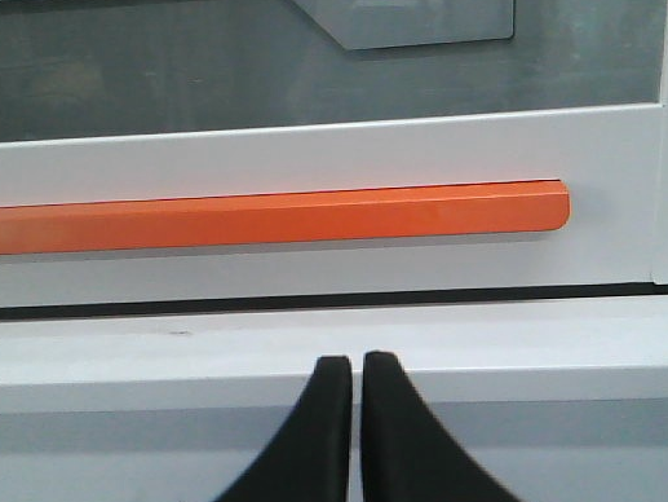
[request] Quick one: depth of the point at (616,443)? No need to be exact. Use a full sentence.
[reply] The image puts the point at (616,443) at a depth of 35 centimetres.
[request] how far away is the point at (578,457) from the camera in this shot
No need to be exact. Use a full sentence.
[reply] From the lens, the point at (578,457) is about 36 centimetres away.
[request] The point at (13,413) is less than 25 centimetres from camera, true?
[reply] no
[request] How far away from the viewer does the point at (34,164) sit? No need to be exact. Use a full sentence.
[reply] Measured from the camera, the point at (34,164) is 38 centimetres away.
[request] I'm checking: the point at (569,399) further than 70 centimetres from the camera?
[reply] no
